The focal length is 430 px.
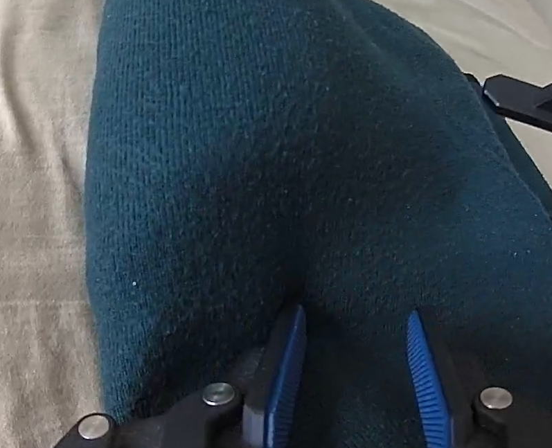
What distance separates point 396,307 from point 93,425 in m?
0.085

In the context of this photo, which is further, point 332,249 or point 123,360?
point 332,249

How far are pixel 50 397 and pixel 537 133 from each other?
0.475 metres

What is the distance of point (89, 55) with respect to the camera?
153 mm

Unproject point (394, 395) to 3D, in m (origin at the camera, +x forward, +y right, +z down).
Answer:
(0.106, 0.031, 0.047)

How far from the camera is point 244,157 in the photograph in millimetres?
100

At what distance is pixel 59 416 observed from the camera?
94mm

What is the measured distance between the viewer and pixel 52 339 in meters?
0.103

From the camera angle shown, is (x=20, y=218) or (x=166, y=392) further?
(x=20, y=218)

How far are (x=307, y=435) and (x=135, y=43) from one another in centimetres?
11.4

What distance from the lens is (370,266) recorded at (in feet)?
0.384

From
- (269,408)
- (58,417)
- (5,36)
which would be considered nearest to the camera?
(269,408)

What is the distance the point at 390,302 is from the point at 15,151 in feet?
0.419

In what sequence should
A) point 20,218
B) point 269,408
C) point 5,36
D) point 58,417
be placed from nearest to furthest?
point 269,408 < point 58,417 < point 20,218 < point 5,36

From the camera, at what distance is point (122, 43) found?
0.366ft

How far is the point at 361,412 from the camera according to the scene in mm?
102

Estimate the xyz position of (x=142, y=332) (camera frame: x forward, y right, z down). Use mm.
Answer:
(90, -30, 24)

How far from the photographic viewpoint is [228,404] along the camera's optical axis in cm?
7.6

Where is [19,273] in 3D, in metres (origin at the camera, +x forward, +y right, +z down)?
(0.106, -0.075, 0.014)

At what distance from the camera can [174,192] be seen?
0.095m

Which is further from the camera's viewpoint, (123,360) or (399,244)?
(399,244)

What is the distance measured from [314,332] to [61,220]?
0.271 feet
